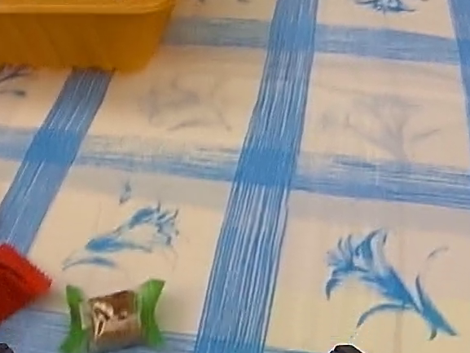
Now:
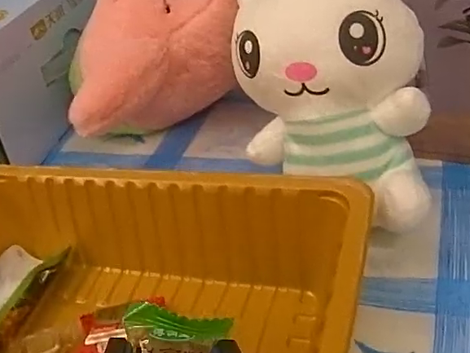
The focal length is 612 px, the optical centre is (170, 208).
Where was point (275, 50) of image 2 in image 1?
out of view
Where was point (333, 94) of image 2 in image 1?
out of view
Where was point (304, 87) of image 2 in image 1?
out of view
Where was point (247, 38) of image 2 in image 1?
out of view
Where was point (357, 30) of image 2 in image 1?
out of view
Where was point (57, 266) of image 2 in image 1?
out of view
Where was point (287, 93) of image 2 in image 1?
out of view
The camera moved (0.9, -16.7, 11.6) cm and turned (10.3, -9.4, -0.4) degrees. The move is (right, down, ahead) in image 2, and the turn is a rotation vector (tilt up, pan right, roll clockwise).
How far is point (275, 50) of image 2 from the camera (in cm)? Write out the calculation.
Match in image 1: out of view, so can't triangulate
Depth ≈ 33.9 cm
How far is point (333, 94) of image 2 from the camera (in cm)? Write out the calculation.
Match in image 1: out of view, so can't triangulate
Depth ≈ 32.8 cm
